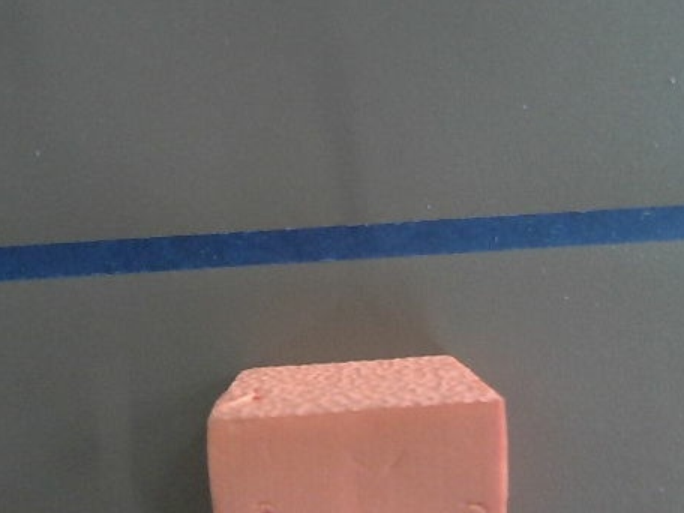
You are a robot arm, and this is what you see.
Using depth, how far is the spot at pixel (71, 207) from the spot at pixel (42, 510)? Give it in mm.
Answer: 84
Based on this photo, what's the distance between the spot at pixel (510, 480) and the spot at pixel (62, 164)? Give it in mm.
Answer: 154
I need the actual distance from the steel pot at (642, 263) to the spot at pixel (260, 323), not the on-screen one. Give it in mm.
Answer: no steel pot in view
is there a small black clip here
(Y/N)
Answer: N
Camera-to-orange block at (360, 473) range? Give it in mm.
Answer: 137
